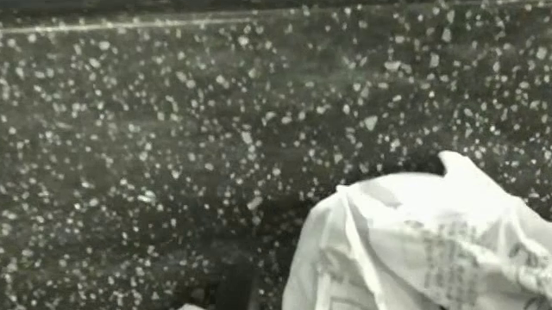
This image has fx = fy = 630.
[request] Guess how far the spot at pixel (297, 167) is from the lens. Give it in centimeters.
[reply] 19.1
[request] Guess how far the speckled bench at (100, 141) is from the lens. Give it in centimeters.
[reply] 19.1
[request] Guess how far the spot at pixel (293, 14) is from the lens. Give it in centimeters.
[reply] 17.5
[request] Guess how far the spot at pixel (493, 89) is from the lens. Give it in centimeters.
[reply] 17.9
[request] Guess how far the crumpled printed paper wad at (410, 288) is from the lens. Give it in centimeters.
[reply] 17.4
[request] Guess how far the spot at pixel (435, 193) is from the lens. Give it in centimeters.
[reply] 17.7
